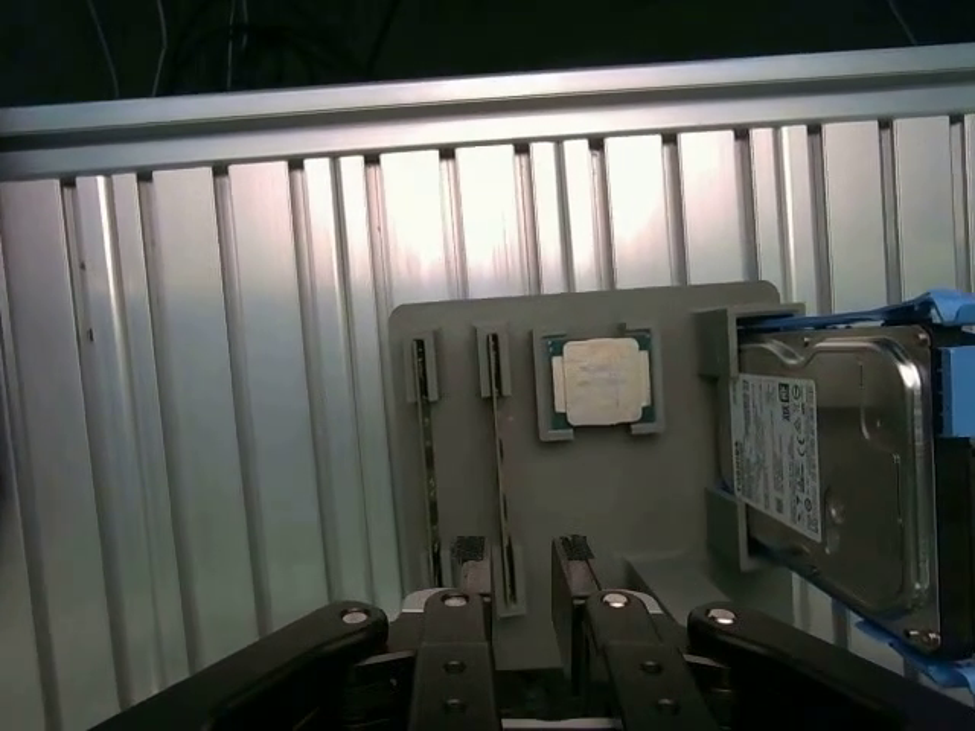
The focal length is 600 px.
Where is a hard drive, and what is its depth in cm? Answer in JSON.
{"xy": [858, 495], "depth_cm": 20.0}
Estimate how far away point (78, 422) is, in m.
0.315
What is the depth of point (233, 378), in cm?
31.7
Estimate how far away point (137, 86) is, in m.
1.137
